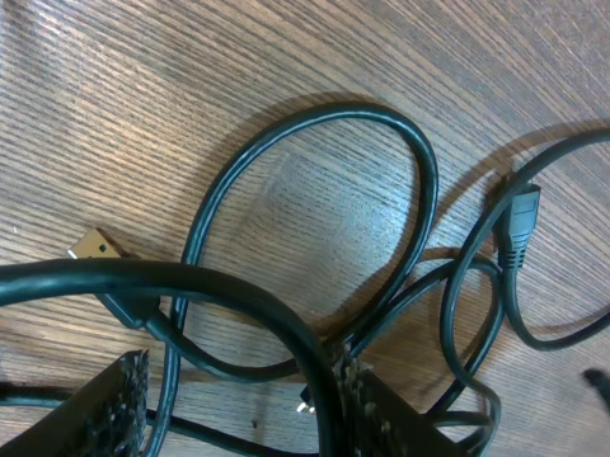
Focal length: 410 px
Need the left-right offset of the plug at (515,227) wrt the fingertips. That's 11.5 centimeters to the right.
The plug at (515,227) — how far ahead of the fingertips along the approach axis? Estimated 8.6 centimeters.
